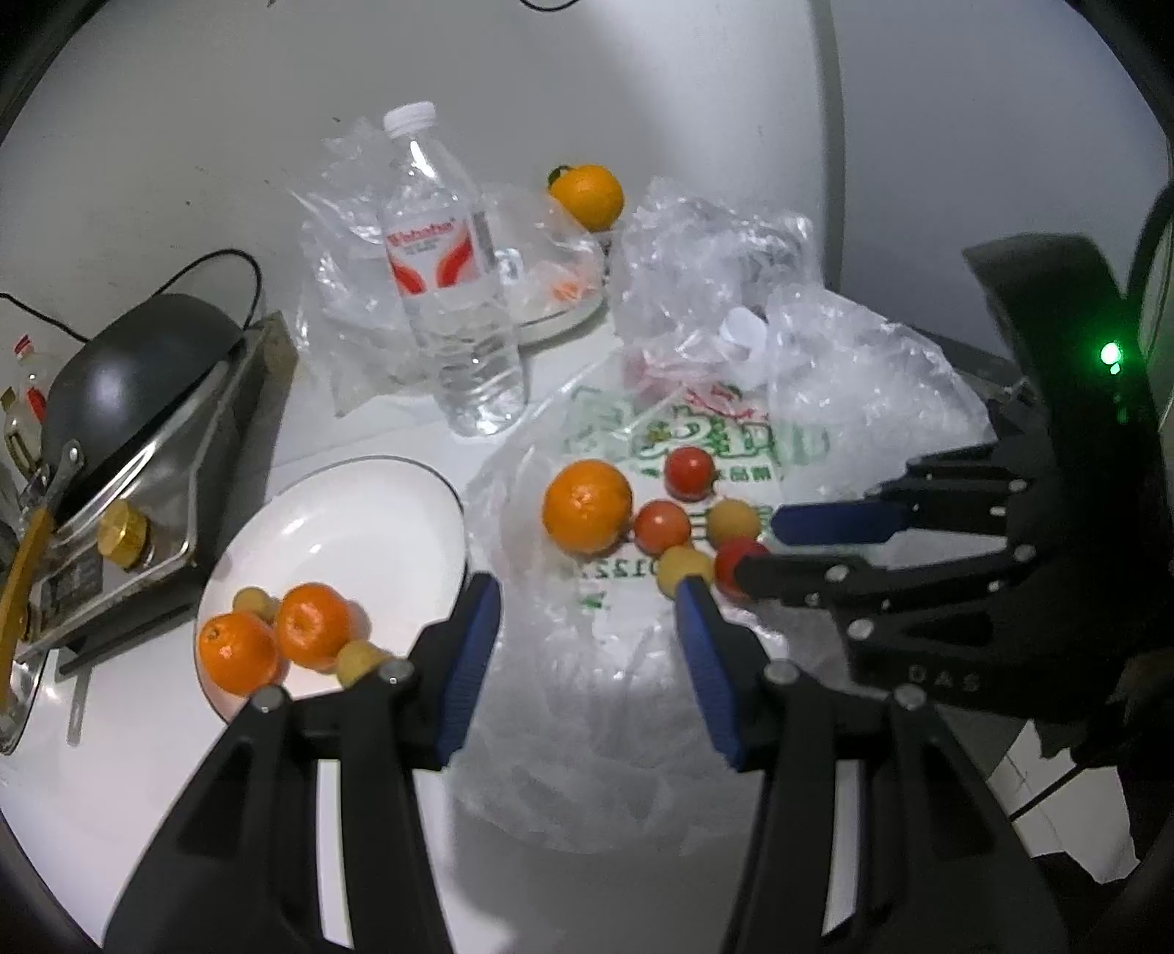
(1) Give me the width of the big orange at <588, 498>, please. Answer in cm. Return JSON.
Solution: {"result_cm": 4.0}
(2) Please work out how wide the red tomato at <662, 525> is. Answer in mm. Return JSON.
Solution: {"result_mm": 26}
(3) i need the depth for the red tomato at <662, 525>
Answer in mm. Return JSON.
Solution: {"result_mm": 200}
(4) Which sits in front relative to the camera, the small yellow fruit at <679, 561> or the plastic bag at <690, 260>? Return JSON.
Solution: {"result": "small yellow fruit"}
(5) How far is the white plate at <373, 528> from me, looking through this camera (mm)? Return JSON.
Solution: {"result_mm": 243}
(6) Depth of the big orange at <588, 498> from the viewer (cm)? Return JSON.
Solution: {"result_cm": 19.8}
